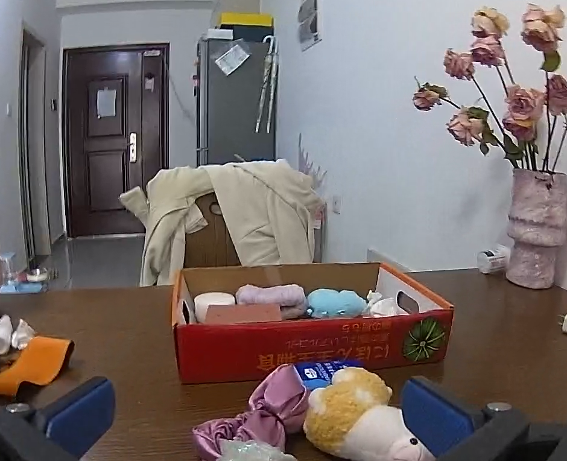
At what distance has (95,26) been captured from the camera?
427.6 cm

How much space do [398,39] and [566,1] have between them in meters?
0.800

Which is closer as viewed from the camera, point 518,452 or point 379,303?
point 518,452

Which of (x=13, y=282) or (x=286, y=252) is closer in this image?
(x=286, y=252)

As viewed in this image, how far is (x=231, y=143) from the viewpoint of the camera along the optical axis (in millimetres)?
3233

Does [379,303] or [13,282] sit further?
[13,282]

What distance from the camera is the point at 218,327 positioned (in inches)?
17.88

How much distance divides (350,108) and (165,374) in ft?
5.640

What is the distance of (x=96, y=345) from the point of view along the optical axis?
21.40 inches

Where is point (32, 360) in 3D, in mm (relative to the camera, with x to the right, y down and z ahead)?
(-296, 149, 458)

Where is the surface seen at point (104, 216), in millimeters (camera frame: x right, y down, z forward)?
(-1977, -181, 4716)

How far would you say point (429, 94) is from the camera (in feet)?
3.093

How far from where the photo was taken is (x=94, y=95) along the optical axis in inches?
175.99

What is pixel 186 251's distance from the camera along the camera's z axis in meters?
1.292

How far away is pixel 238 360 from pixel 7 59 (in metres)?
3.273

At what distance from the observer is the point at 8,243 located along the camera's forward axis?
285.6 cm

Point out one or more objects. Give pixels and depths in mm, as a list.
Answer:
- box [310,350]: 478 mm

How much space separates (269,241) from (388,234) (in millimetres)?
552
